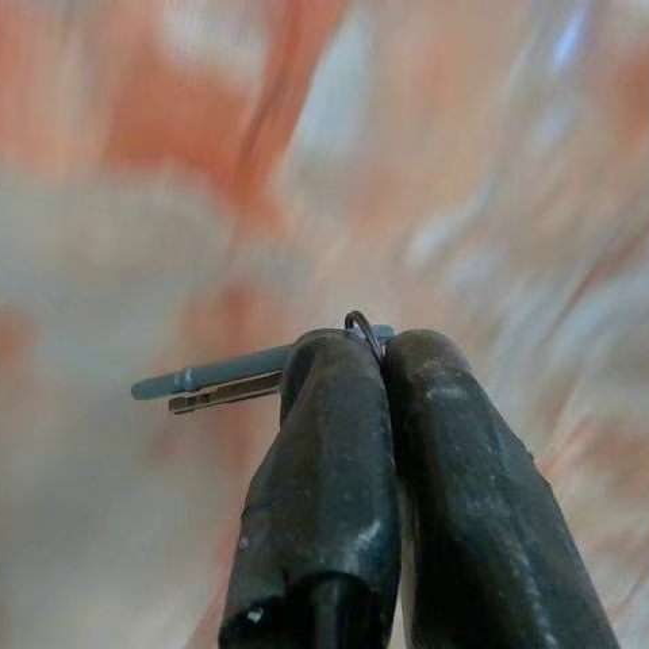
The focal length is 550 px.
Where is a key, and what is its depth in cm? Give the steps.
Location: (237, 381)
Endpoints: (210, 364), (219, 403)
Apparent span = √((219 - 210)² + (403 - 364)²) = 40 px
Real span ≈ 1.1 cm
Depth = focal length · real span / apparent span = 550 · 1.1 / 40 = 15.1 cm
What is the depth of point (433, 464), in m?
0.062
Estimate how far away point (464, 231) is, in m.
0.162
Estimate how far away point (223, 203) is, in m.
0.130
